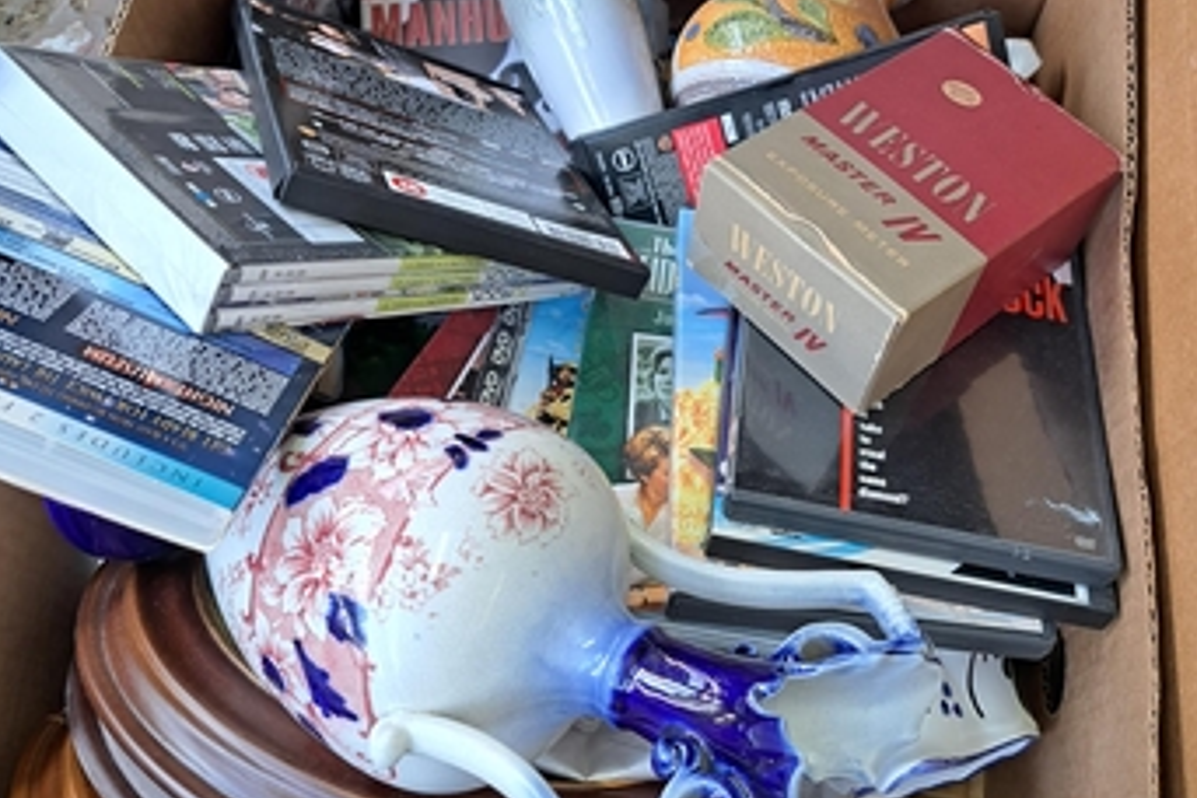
depth to the red box @ (x=897, y=215) (mm): 804
the black dvd case @ (x=943, y=449) z distance from camera (mm): 826
the ceramic jug @ (x=544, y=638) distance from viewpoint (mm): 688
camera-to-point at (x=687, y=127) distance (mm): 893
straight-line distance the red box @ (x=897, y=215) to the point at (x=453, y=722) (mm): 254
estimated depth of the point at (x=453, y=722) (mm): 672
